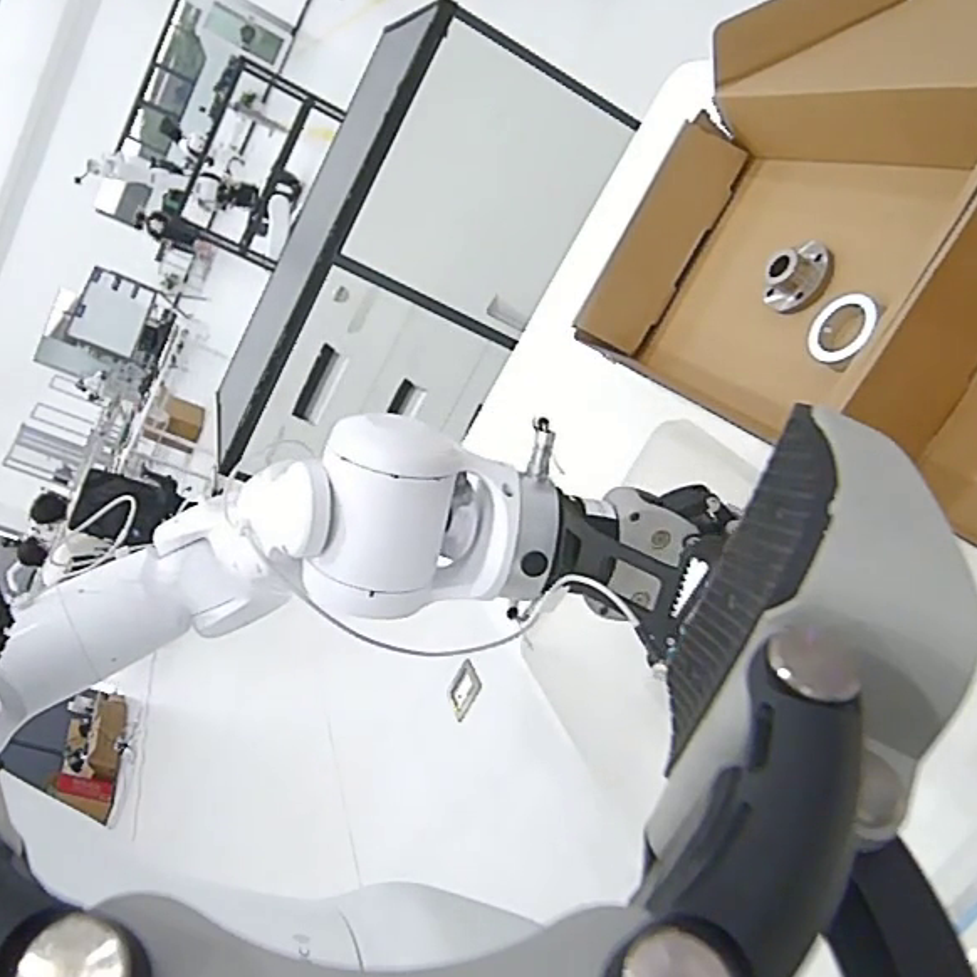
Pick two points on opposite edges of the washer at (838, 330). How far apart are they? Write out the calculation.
Real size ≈ 5.2 cm
Endpoints: (813, 356), (871, 298)
Apparent size = √((871 − 813)² + (356 − 298)²) = 82 px
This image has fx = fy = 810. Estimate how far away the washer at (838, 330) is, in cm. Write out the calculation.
Depth = focal length × real size / apparent size = 810 × 5.2 / 82 = 51.4 cm
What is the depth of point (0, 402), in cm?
592.1
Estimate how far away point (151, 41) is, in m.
5.551
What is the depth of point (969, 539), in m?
0.401
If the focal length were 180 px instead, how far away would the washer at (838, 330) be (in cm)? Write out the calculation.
Depth = focal length × real size / apparent size = 180 × 5.2 / 82 = 11.4 cm
